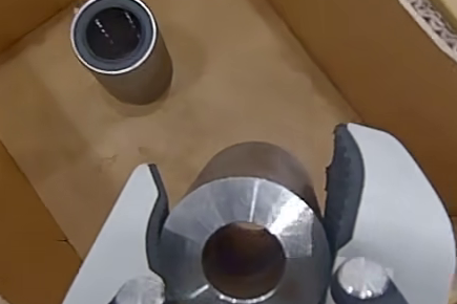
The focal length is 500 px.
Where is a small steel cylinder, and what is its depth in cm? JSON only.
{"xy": [115, 29], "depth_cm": 31.3}
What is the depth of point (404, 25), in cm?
22.7
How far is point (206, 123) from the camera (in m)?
0.36
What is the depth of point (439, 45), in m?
0.21
